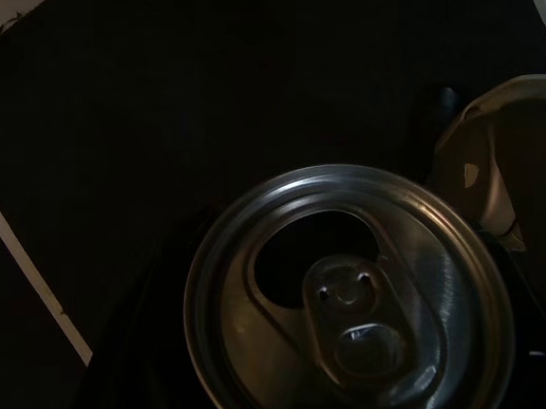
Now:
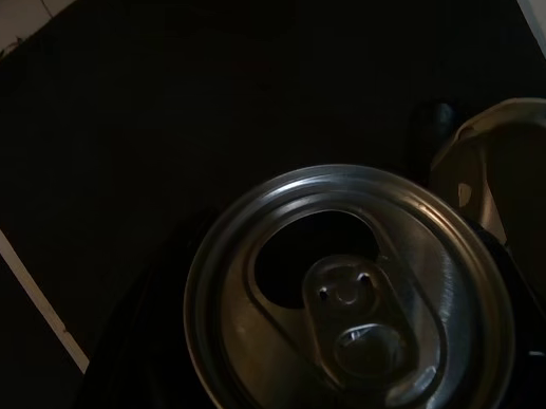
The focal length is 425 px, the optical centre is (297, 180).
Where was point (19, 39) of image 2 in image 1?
[19, 14]
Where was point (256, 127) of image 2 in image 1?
[258, 109]
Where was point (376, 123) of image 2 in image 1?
[380, 106]
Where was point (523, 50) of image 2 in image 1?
[530, 34]
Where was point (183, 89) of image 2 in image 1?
[185, 69]
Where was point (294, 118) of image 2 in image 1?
[297, 100]
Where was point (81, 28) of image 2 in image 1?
[83, 5]
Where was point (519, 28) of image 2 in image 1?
[526, 11]
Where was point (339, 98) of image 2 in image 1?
[343, 81]
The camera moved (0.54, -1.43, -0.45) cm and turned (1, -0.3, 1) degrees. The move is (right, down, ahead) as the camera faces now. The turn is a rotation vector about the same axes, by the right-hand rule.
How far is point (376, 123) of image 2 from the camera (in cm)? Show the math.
Same point in image 1: (380, 106)
Lens distortion: small
Corrected for the turn = (380, 106) rotated by (-1, 0.3, -1) degrees = (381, 112)
Shift in y = 112 - 123 = -11 px
Pixels from centre = 112 - 180 = -68 px
Depth = (focal length * move down - pixels from centre * move ahead) / shift = (425 * (-1.43) - (-68) * (-0.45)) / (-11) = (-607.75 - 30.6) / (-11) = -638.35 / (-11) = 58.0 cm
